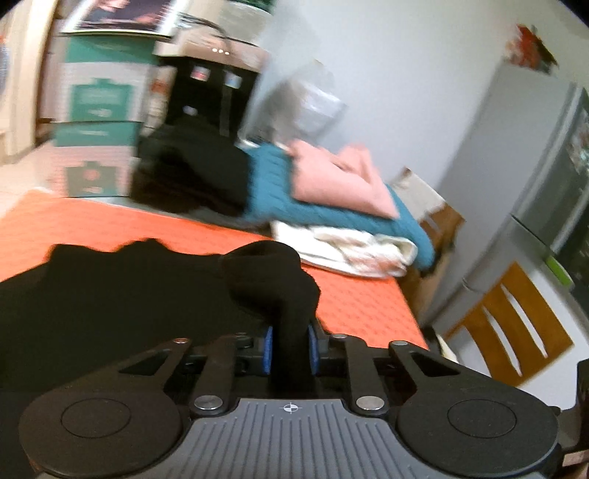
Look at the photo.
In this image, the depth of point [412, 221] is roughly 54.0 cm.
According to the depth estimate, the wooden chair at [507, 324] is 74.8 cm from the camera.
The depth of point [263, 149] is 59.9 cm.
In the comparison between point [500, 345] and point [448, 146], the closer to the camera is point [500, 345].
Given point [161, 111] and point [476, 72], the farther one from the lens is point [476, 72].
